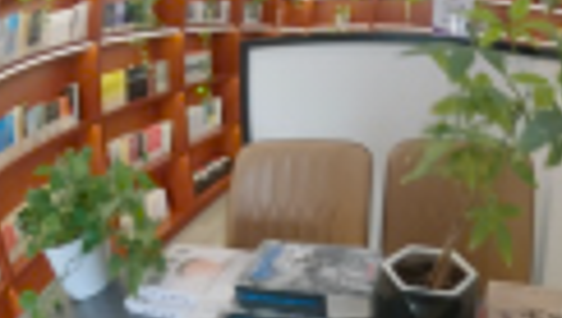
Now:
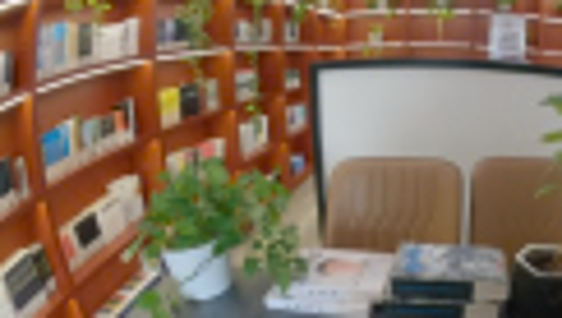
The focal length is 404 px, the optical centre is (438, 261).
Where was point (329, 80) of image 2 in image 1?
[259, 58]
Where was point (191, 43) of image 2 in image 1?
[138, 25]
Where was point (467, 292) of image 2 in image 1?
[320, 307]
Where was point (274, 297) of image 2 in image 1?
[134, 300]
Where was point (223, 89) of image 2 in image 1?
[172, 72]
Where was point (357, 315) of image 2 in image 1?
out of view
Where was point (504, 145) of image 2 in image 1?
hidden
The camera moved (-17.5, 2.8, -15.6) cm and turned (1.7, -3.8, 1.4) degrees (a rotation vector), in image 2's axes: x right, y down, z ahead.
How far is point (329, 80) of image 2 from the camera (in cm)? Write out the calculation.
Match in image 1: (259, 58)
Lens distortion: too large to triangulate
Estimated depth ≈ 157.9 cm
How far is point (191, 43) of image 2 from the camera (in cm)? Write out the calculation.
Match in image 1: (138, 25)
Lens distortion: too large to triangulate
Estimated depth ≈ 180.4 cm
